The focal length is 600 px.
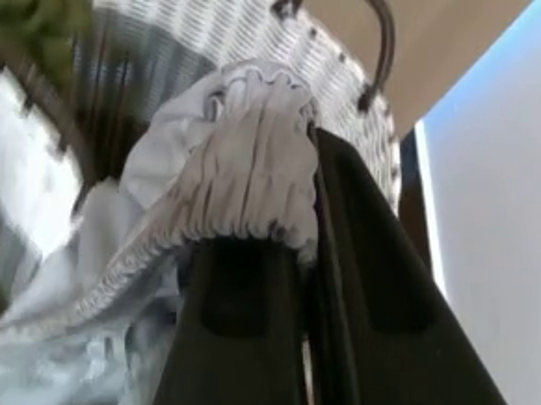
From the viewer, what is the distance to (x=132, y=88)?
0.757 m

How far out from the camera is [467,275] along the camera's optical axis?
93.9 centimetres

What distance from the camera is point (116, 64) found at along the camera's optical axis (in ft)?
2.413

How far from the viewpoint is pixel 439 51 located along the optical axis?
97.5 centimetres

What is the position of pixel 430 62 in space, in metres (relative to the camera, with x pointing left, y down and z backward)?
(-0.267, -0.235, -1.001)

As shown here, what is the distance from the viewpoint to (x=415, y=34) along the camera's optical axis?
3.216ft

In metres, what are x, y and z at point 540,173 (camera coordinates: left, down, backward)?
(-0.374, -0.041, -0.844)

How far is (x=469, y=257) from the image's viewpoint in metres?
0.940

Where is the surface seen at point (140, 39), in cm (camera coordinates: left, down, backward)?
(15.3, -19.2, -69.5)

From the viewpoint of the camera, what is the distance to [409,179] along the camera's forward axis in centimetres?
110.1

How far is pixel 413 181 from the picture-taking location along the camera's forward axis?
1.098m

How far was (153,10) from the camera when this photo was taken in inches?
26.16
